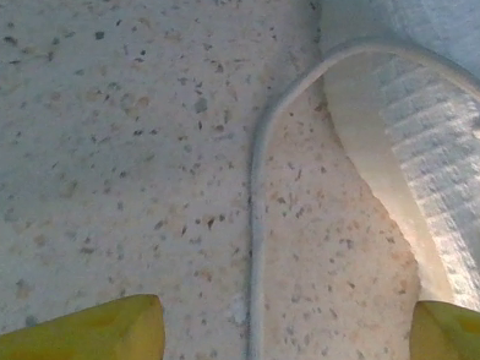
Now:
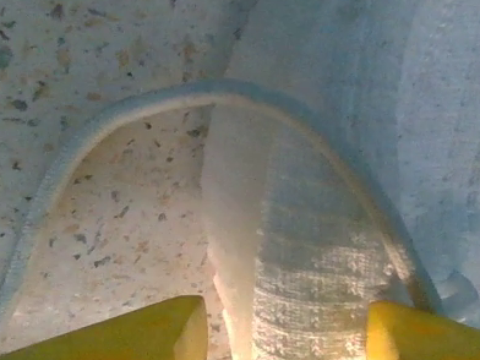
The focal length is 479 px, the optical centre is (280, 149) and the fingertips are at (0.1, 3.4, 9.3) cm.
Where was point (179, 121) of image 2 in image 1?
[307, 105]
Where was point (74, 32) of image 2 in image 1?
[232, 75]
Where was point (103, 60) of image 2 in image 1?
[253, 85]
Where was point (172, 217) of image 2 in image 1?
[329, 168]
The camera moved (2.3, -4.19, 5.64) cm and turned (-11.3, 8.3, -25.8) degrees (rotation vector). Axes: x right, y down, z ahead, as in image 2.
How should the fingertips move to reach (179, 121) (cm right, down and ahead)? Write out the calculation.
In image 1: (307, 105)
Lens distortion: small
Corrected for the turn = (307, 105) rotated by (11.3, -8.3, 25.8) degrees = (278, 11)
Parallax in y = 11 - 121 = -110 px
Pixels from centre = 11 - 149 = -138 px
Depth = (focal length * move down - pixels from centre * move ahead) / parallax = (479 * (-4.19) - (-138) * 5.64) / (-110) = (-2007.01 - (-778.32)) / (-110) = -1228.69 / (-110) = 11.2 cm
Right of the camera = (x - centre x) * depth / focal length = (179 - 280) * 11.2 / 479 = -2.4 cm
Down from the camera = (y - centre y) * depth / focal length = (121 - 149) * 11.2 / 479 = -0.7 cm
Offset = (right, down, depth) - fingertips = (-2.4, -0.7, 11.2) - (0.1, 3.4, 9.3) = (-2.5, -4.1, 1.9) cm
Between the fingers? no
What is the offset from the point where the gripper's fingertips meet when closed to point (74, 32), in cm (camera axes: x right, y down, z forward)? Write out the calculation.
In image 1: (232, 75)
Lens distortion: small
Corrected for the turn = (232, 75) rotated by (11.3, -8.3, 25.8) degrees = (220, -57)
Parallax in x = 220 - 74 = 146 px
Pixels from centre = 220 - 280 = -60 px
Depth = (focal length * move right - pixels from centre * move ahead) / parallax = (479 * 2.3 - (-60) * 5.64) / 146 = (1101.7 - (-338.4)) / 146 = 1440.1 / 146 = 9.9 cm
Right of the camera = (x - centre x) * depth / focal length = (74 - 280) * 9.9 / 479 = -4.3 cm
Down from the camera = (y - centre y) * depth / focal length = (32 - 149) * 9.9 / 479 = -2.4 cm
Offset = (right, down, depth) - fingertips = (-4.3, -2.4, 9.9) - (0.1, 3.4, 9.3) = (-4.4, -5.8, 0.6) cm
Between the fingers? no
